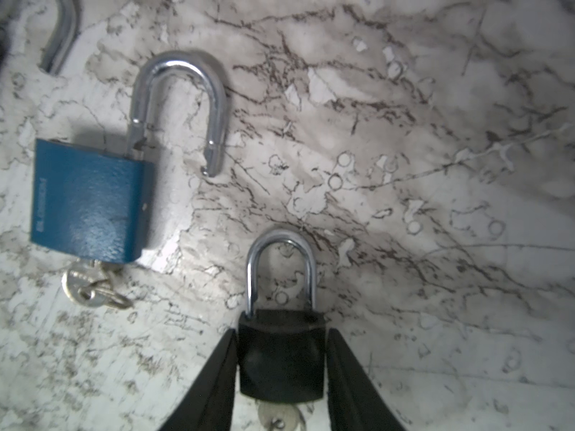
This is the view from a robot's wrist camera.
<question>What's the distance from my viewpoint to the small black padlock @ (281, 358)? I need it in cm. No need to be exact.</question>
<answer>about 8 cm</answer>
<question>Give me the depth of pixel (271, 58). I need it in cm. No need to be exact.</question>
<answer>about 8 cm</answer>
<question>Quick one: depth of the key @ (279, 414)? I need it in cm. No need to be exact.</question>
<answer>about 10 cm</answer>
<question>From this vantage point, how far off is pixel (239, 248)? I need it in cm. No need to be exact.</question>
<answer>about 9 cm</answer>
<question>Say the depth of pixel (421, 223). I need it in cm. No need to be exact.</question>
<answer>about 9 cm</answer>
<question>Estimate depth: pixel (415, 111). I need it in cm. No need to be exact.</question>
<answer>about 8 cm</answer>
